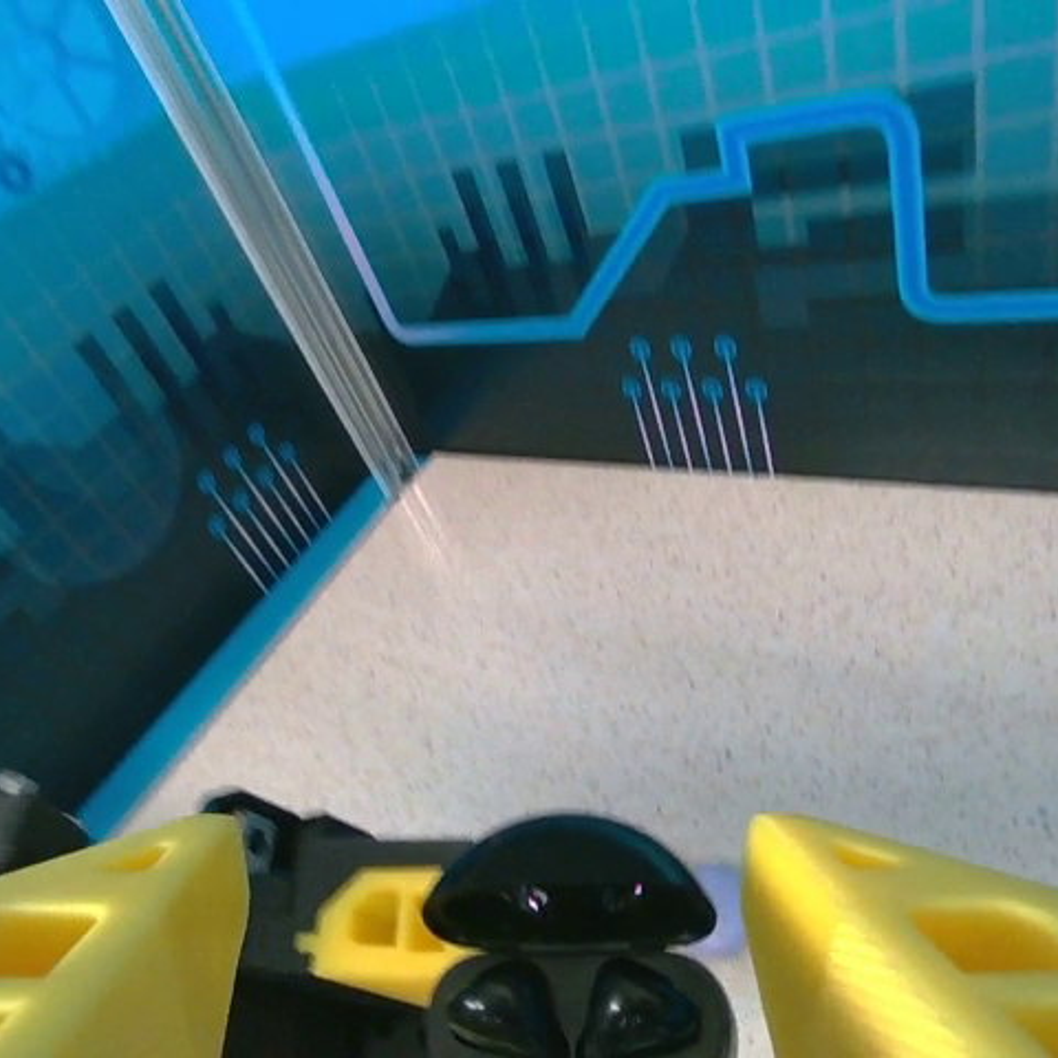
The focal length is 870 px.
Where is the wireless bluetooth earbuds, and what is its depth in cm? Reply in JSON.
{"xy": [629, 1017], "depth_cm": 13.0}
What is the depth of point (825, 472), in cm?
70.1
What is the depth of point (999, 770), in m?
0.480
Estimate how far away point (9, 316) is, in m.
0.664
